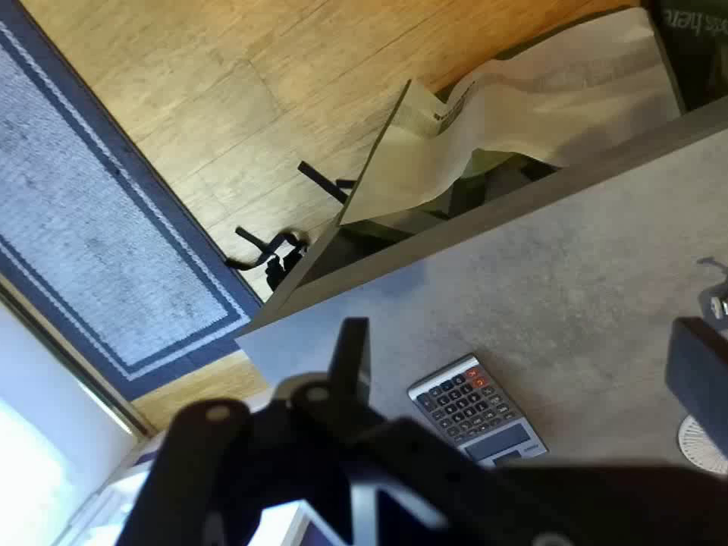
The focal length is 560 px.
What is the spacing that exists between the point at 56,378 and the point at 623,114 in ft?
6.607

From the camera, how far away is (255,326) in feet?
2.258

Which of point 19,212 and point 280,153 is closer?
point 280,153

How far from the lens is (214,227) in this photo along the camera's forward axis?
1649 millimetres

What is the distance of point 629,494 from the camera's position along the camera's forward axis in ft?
0.280

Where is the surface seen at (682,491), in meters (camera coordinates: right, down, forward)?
(0.051, 0.035, 0.085)

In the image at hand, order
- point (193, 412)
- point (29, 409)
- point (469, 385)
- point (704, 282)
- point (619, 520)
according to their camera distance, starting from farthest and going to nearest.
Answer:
point (29, 409)
point (469, 385)
point (704, 282)
point (193, 412)
point (619, 520)

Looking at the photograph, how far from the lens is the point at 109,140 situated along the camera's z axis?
1.604 meters

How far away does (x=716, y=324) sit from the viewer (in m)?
0.509

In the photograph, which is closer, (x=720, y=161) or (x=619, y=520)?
(x=619, y=520)

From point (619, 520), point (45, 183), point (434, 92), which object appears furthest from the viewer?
point (45, 183)

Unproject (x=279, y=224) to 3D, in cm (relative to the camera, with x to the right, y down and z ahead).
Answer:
(-23.2, -13.6, 157.4)

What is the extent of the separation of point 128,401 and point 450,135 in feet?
5.758

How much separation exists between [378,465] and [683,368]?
102mm

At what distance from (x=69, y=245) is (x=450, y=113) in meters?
1.353

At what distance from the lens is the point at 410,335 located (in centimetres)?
61.7

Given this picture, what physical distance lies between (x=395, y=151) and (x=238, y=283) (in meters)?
0.867

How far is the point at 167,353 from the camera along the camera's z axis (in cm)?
198.2

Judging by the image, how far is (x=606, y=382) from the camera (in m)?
0.578

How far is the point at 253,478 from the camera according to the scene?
114 millimetres

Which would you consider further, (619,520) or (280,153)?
(280,153)

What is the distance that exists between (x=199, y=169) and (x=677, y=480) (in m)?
1.588

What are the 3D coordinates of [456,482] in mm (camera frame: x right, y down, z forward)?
(14, 31, 82)
